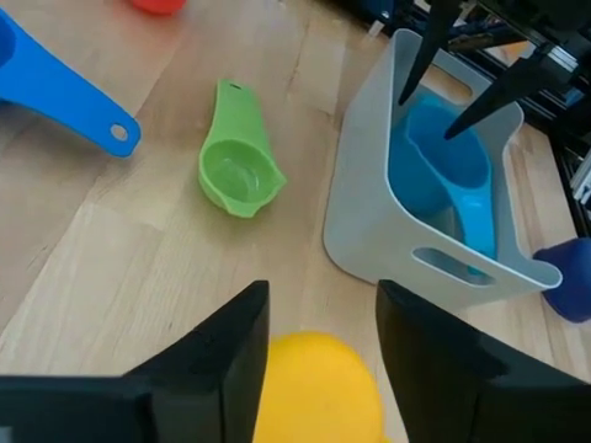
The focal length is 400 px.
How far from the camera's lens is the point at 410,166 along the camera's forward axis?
0.986 ft

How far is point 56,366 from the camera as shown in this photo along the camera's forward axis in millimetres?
175

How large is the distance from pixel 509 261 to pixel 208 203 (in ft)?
0.709

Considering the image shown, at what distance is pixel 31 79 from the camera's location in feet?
0.663

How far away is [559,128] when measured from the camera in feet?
1.824

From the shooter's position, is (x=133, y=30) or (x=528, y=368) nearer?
(x=528, y=368)

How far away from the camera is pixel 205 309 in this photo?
0.221 metres

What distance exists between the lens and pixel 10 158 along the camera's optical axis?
0.210 metres

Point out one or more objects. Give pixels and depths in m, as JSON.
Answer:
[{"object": "green cup", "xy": [238, 172], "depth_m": 0.269}, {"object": "yellow bowl", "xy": [317, 388], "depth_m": 0.181}]

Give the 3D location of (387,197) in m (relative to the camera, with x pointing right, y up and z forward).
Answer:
(0.049, 0.013, 0.216)

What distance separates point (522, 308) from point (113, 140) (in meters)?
0.353

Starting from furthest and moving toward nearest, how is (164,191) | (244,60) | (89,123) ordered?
(244,60), (164,191), (89,123)

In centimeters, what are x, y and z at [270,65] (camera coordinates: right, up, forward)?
(-2.3, 14.0, 35.7)

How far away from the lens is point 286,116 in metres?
0.333

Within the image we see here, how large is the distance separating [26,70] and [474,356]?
24.0 cm

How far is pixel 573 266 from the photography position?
1.185 feet

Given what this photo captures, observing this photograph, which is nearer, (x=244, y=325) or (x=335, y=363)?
(x=244, y=325)
